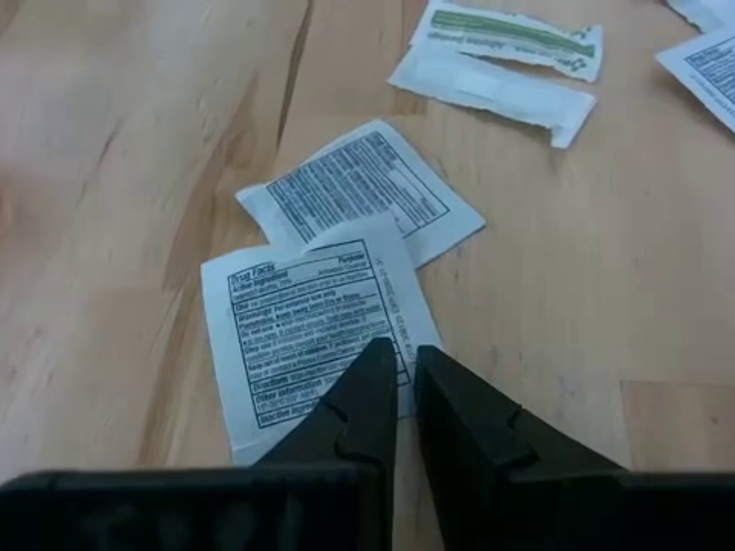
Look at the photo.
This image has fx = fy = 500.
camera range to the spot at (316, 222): 5.3 inches.
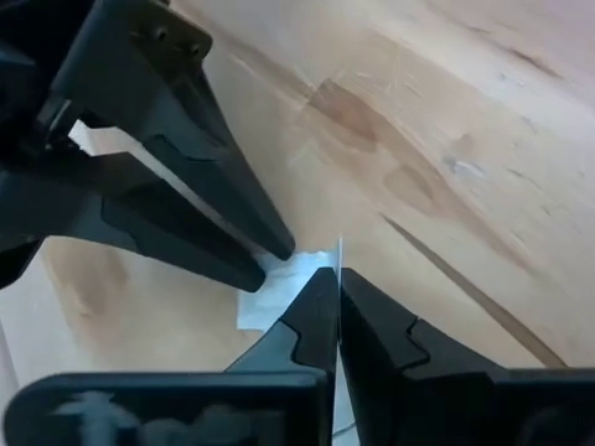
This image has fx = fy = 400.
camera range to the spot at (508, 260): 3.8 inches.
